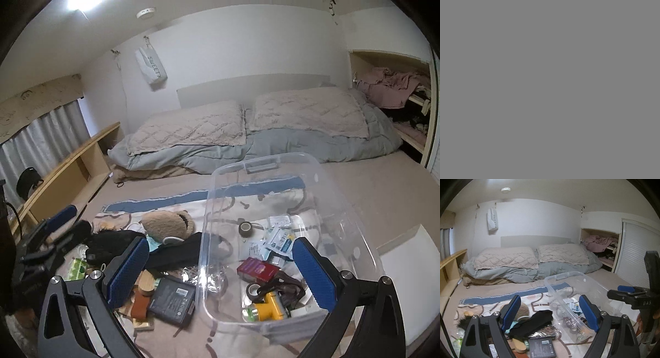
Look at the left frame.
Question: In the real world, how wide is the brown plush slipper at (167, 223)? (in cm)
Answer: approximately 7.5 centimeters

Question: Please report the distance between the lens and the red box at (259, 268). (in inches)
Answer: approximately 14.2 inches

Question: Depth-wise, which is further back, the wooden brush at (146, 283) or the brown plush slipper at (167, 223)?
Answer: the brown plush slipper

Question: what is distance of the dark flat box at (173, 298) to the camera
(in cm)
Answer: approximately 32.0 centimeters

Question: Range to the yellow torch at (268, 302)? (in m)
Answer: approximately 0.284 meters

